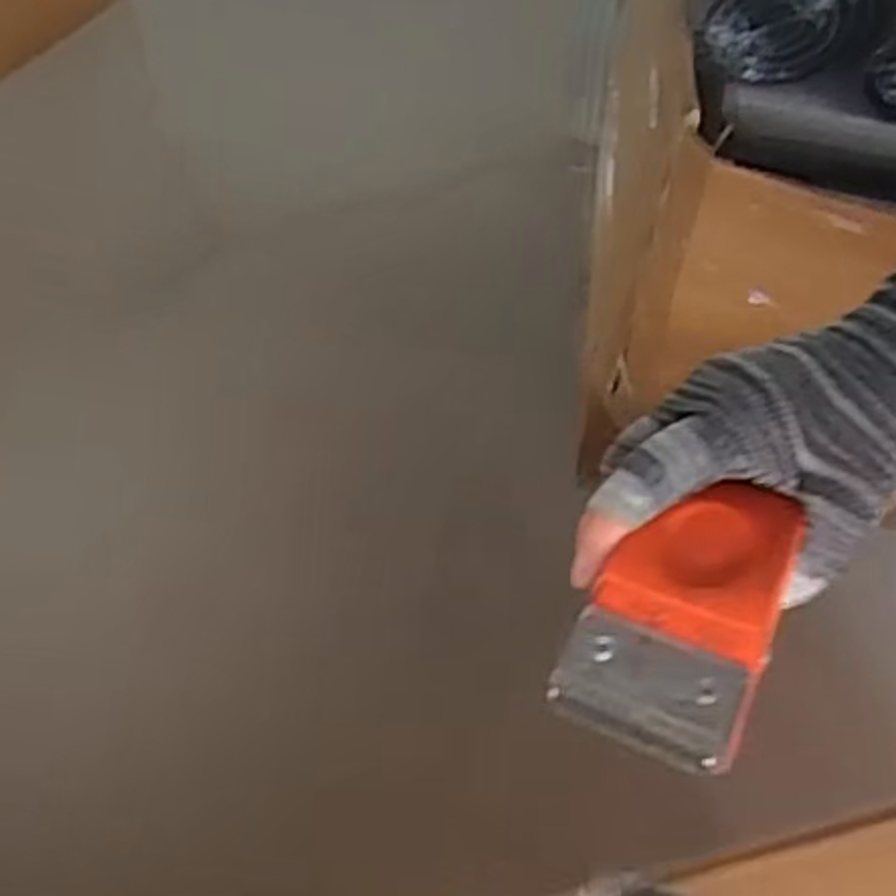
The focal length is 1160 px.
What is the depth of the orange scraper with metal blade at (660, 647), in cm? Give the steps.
Endpoints: (752, 485), (639, 749)
Actual size ≈ 9.5 cm
Apparent size = sqrt((752 - 639)^2 + (749 - 485)^2) = 287 px
Depth = focal length * actual size / apparent size = 1160 * 9.5 / 287 = 38.4 cm
